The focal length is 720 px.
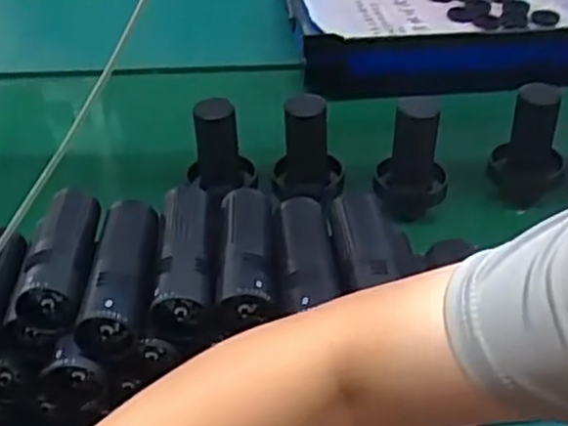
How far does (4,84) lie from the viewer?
1327 mm

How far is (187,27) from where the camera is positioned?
1.441 meters

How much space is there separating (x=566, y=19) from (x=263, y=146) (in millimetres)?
700

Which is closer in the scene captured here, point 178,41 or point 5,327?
point 5,327

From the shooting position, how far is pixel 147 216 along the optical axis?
717mm

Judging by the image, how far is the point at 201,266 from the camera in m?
0.666

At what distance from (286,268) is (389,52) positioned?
0.659m

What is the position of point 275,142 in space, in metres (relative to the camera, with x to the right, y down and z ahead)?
(-0.014, -0.110, 1.122)

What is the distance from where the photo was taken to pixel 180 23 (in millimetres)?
1435

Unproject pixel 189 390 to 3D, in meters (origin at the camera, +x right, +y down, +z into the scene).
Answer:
(-0.052, 0.098, 0.398)

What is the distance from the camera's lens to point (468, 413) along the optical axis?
0.398 meters

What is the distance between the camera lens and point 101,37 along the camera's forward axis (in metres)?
1.296

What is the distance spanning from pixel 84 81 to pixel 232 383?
103.5cm

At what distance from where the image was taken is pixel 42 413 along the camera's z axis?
735 mm

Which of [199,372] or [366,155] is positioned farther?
[366,155]

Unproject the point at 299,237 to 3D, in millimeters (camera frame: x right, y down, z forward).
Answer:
(15, 24, 698)

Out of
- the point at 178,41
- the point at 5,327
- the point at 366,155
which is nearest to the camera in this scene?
the point at 5,327

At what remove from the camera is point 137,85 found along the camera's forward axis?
1.442 m

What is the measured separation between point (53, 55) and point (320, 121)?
1.924ft

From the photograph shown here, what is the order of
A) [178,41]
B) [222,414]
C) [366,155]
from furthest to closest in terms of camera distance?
[178,41], [366,155], [222,414]

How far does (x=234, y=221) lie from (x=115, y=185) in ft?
1.392

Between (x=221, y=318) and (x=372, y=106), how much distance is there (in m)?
0.673
